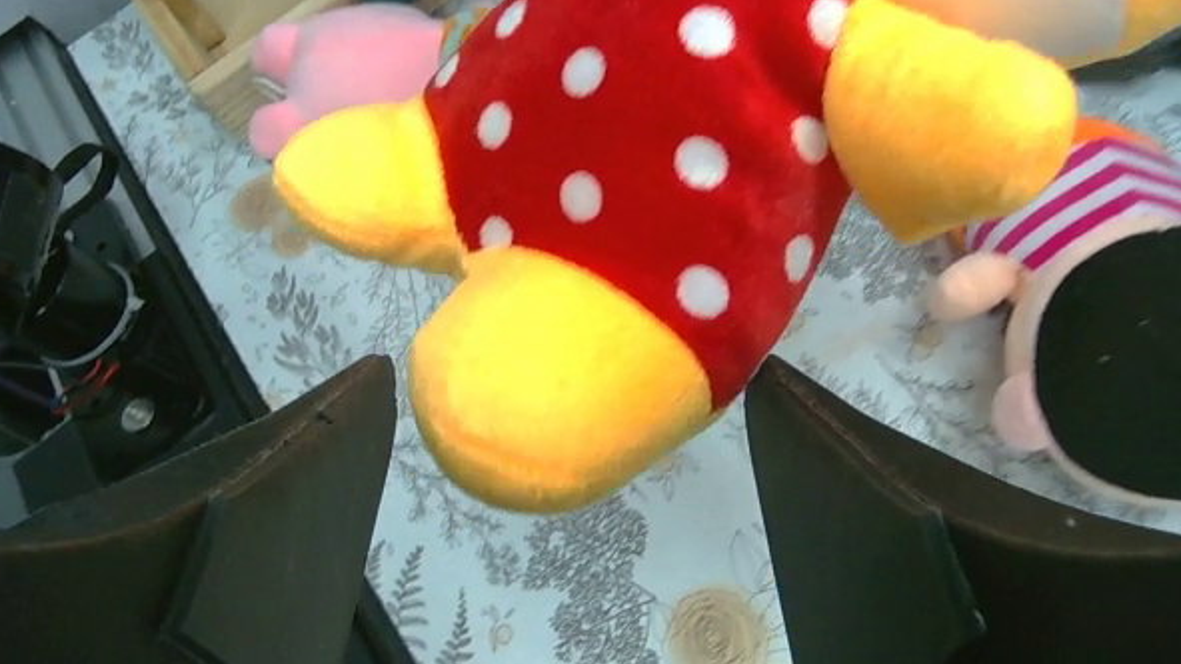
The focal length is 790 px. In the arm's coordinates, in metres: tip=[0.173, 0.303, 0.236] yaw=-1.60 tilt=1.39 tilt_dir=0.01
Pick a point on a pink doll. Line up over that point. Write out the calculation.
Pink doll: at (1102, 265)
Where the gripper would land: (568, 373)
Error right in the image ≈ 0.163 m
Error up in the image ≈ 0.084 m
Image right, in the arm's axes = (cos(yaw), sin(yaw)) = (cos(-1.60), sin(-1.60)) = (-0.029, -1.000)
Image up, in the arm's axes = (-sin(yaw), cos(yaw)) = (1.000, -0.029)
Move = error right * image right + error up * image up = 0.163 * (-0.029, -1.000) + 0.084 * (1.000, -0.029) = (0.079, -0.165) m
Goal = tip + move = (0.173, 0.303) + (0.079, -0.165) = (0.252, 0.138) m
Distance to move = sqrt(0.079^2 + (-0.165)^2) = 0.183 m
Already lined up (within 0.02 m)? 0.183 >= 0.02, so no
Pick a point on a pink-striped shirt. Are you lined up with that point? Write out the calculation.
Pink-striped shirt: at (1110, 179)
Where the gripper would land: (568, 373)
Error right in the image ≈ 0.177 m
Error up in the image ≈ 0.121 m
Image right, in the arm's axes = (cos(yaw), sin(yaw)) = (cos(-1.60), sin(-1.60)) = (-0.029, -1.000)
Image up, in the arm's axes = (-sin(yaw), cos(yaw)) = (1.000, -0.029)
Move = error right * image right + error up * image up = 0.177 * (-0.029, -1.000) + 0.121 * (1.000, -0.029) = (0.116, -0.181) m
Goal = tip + move = (0.173, 0.303) + (0.116, -0.181) = (0.289, 0.122) m
Distance to move = sqrt(0.116^2 + (-0.181)^2) = 0.215 m
Lined up (within 0.02 m)? 0.215 >= 0.02, so no
